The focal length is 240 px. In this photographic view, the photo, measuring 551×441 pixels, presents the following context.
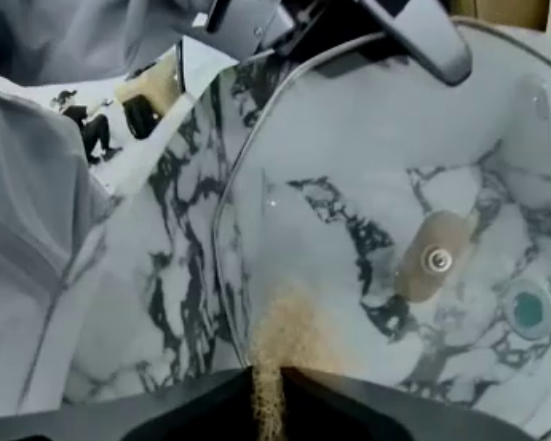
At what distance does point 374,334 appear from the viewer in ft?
0.608

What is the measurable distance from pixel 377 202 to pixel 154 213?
0.797 feet

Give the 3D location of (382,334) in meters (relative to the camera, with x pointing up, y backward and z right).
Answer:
(-0.097, -0.183, 0.093)

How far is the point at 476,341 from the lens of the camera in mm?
154

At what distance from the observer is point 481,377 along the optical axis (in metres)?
0.135

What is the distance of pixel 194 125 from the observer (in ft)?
0.559

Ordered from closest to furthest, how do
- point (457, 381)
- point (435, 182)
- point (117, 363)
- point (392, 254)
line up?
1. point (117, 363)
2. point (457, 381)
3. point (392, 254)
4. point (435, 182)

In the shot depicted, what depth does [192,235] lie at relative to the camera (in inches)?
6.07

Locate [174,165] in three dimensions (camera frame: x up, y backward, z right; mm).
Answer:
(36, -145, -63)

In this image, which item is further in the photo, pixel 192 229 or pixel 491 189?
pixel 491 189

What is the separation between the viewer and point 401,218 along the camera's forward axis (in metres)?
0.253

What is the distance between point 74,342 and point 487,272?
310 millimetres

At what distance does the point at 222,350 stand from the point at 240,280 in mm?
67

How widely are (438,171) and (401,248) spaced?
0.448 ft

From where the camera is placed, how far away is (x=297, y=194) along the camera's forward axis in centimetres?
31.8

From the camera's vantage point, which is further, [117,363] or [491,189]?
[491,189]

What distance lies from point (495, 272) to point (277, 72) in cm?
29.6

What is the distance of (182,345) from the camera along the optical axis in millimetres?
126

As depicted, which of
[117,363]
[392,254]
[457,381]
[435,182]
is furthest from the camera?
[435,182]

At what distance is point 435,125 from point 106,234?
327 mm

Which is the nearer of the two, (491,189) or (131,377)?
(131,377)

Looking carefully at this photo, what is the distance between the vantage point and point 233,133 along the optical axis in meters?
0.242

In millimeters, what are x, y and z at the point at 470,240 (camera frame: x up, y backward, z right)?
(-16, -213, 205)
